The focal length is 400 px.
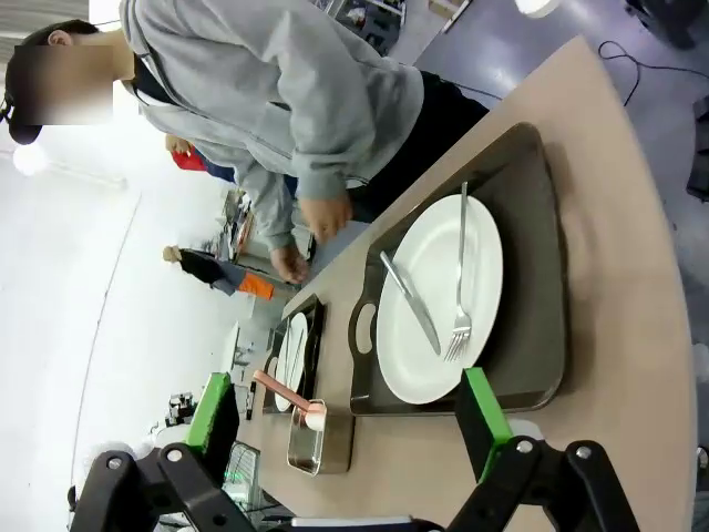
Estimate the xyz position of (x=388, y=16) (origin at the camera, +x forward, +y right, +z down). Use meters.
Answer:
(3.252, 0.309, -2.428)

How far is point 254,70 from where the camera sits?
56.8cm

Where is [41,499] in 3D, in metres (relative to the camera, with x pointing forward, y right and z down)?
(3.325, -3.955, 2.844)

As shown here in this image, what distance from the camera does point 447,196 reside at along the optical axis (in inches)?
19.87

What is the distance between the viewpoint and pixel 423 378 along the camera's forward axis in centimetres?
45.6

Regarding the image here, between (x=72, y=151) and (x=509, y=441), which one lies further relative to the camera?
(x=72, y=151)

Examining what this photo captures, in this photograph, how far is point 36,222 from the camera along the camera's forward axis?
407.8 centimetres

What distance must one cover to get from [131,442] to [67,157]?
3864mm

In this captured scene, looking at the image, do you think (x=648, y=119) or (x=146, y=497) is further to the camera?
(x=648, y=119)

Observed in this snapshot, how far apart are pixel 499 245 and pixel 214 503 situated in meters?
0.362

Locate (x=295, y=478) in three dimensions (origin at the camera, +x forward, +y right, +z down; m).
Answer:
(0.800, -0.133, 0.450)

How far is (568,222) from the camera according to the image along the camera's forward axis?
335mm

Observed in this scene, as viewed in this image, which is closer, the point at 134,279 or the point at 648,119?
the point at 648,119

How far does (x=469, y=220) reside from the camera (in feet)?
1.474

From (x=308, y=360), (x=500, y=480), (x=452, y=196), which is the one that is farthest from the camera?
(x=308, y=360)

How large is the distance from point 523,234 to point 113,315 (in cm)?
525.0

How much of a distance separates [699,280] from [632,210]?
0.846 meters

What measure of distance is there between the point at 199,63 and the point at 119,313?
16.142 feet

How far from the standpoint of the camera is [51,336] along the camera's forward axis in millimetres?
3949

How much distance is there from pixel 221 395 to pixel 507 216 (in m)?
0.367

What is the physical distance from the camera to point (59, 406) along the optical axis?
3792 mm

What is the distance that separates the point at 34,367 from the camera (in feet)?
12.260

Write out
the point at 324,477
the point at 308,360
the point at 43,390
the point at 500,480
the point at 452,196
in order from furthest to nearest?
the point at 43,390 → the point at 308,360 → the point at 324,477 → the point at 452,196 → the point at 500,480
